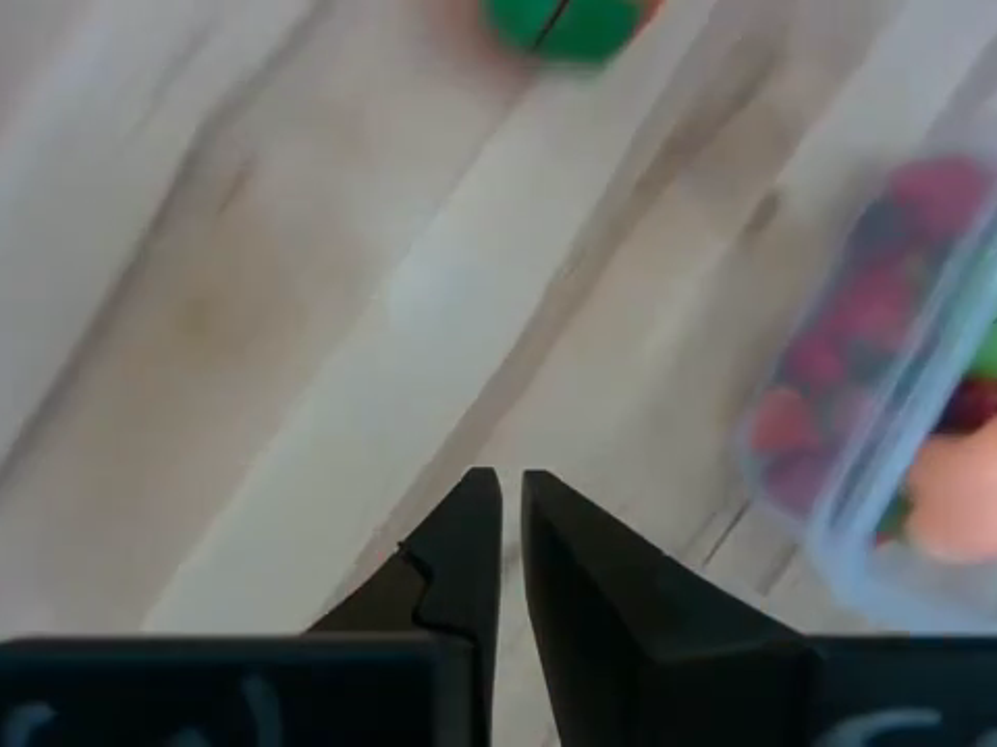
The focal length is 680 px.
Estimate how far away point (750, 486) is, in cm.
26.8
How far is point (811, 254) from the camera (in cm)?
24.8
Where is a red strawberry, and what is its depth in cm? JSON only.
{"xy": [784, 432], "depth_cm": 23.4}
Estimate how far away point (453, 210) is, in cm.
18.9
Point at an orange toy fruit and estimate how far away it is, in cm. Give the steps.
Location: (987, 478)
Edges: (981, 427), (991, 562)
Size in the image = √((991 - 981)² + (562 - 427)²) = 135 px
Actual size ≈ 4.9 cm
Depth = focal length · actual size / size in the image = 680 · 4.9 / 135 = 24.7 cm
